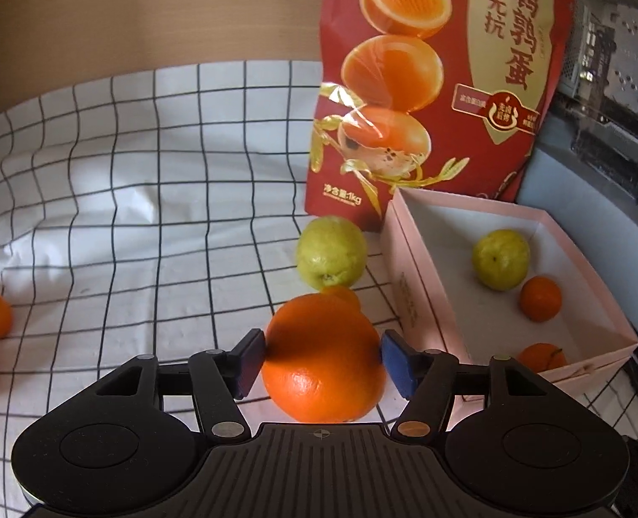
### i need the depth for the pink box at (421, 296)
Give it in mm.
205 mm.

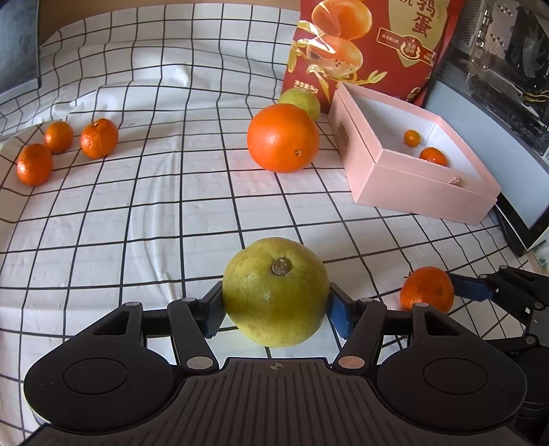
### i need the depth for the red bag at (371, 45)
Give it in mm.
286 mm.

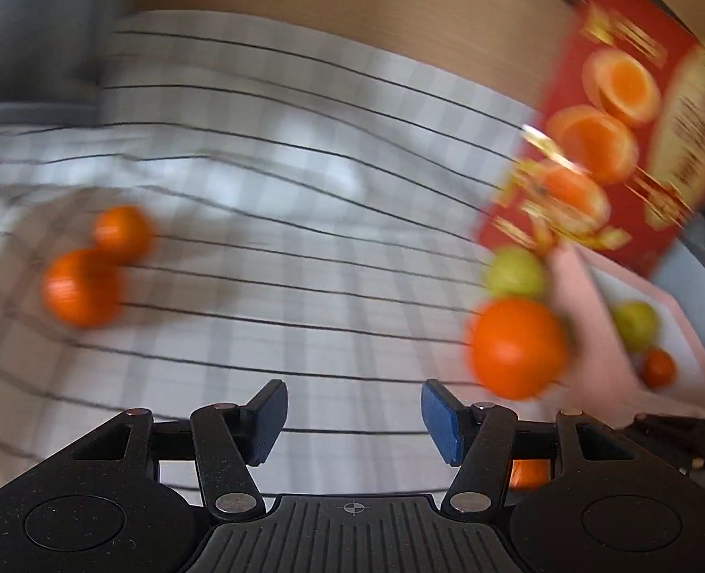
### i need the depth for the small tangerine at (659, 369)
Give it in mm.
321 mm.

